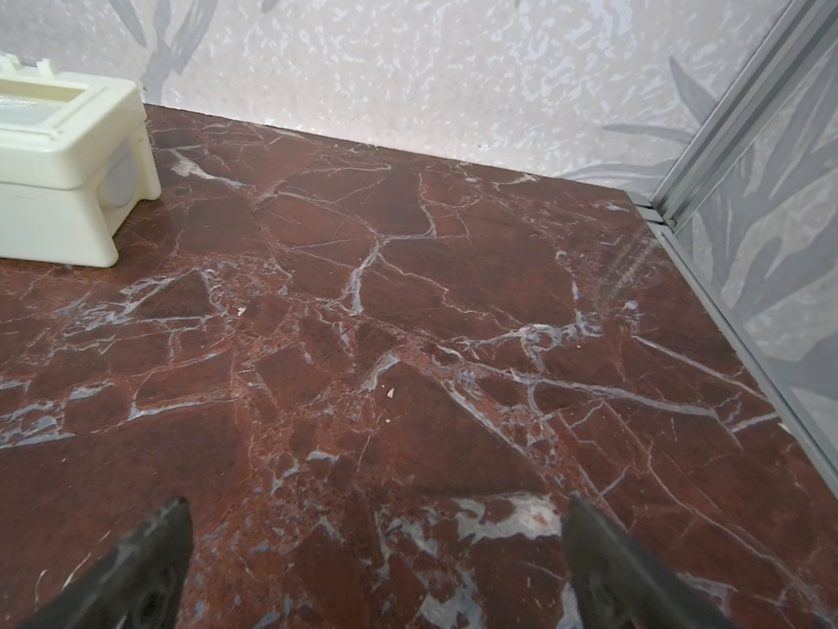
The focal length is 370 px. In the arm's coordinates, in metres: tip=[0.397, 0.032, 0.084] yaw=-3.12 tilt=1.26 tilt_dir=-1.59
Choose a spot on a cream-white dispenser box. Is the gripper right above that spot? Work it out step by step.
Cream-white dispenser box: pixel (1, 174)
Going straight down, the gripper lands at: (351, 583)
Error right in the picture ≈ -0.188 m
Error up in the picture ≈ 0.140 m
Picture right, in the arm's axes = (cos(yaw), sin(yaw)) = (cos(-3.12), sin(-3.12)) = (-1.000, -0.022)
Picture up, in the arm's axes = (-sin(yaw), cos(yaw)) = (0.022, -1.000)
Move = error right × picture right + error up × picture up = -0.188 × (-1.000, -0.022) + 0.140 × (0.022, -1.000) = (0.191, -0.136) m
New position = tip + move = (0.397, 0.032) + (0.191, -0.136) = (0.588, -0.104) m
Length of the move = √(0.191² + (-0.136)²) = 0.234 m
Lined up (within 0.02 m)? 0.234 ≥ 0.02, so no
